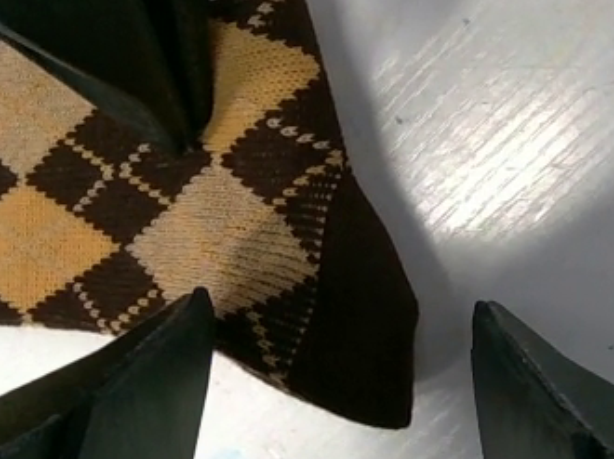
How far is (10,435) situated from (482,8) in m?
0.115

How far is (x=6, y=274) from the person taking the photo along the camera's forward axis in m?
0.198

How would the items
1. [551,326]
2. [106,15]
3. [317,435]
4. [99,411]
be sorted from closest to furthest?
[99,411] → [106,15] → [551,326] → [317,435]

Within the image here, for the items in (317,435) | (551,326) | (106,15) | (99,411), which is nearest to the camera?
(99,411)

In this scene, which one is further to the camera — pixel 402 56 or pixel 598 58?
pixel 402 56

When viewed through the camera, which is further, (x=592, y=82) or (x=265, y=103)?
(x=265, y=103)

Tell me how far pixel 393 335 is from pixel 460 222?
2.8 centimetres

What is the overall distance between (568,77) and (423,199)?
40mm

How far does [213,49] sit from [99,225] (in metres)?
0.054

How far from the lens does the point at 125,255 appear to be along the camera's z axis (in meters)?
0.183

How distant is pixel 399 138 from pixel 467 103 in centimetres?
1.7

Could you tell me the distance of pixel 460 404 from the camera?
158 millimetres

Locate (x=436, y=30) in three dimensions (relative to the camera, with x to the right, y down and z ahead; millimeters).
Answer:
(27, -42, 151)

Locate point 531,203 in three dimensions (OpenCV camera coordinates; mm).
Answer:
(45, -5, 144)

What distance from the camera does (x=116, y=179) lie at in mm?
182

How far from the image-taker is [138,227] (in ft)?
0.590

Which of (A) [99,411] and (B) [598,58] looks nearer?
(A) [99,411]

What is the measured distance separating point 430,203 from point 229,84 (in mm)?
51

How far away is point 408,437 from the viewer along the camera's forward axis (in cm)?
16.6

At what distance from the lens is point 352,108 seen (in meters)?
0.164

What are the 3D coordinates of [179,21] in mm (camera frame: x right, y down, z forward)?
(-24, -40, 143)

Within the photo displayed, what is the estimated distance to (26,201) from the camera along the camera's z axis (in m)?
0.193

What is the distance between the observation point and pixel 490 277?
0.151m
